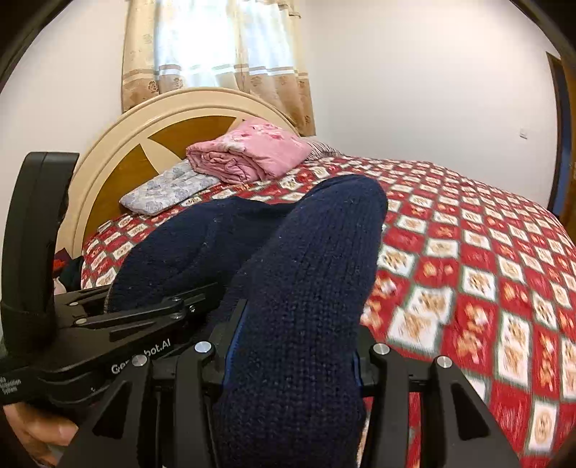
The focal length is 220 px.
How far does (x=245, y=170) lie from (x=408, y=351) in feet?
2.74

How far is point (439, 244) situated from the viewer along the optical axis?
0.40m

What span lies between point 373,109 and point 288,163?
1.24 metres

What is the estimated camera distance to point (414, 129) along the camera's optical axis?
1.43 m

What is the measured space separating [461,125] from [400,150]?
628 mm

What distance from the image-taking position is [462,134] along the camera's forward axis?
3.965 feet

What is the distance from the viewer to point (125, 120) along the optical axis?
69.1cm

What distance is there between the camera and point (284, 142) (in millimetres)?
989

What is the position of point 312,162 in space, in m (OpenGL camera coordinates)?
(0.113, 0.453, -1.096)

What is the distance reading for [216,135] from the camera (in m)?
1.08

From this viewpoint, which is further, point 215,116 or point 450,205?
point 215,116

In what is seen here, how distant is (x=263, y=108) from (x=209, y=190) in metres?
0.82

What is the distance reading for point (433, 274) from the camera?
335 mm

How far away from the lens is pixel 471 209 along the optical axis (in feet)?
1.75

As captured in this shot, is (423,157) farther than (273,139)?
Yes

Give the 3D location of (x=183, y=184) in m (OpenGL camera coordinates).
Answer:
(-0.475, 0.292, -0.877)

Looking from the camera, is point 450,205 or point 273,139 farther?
point 273,139
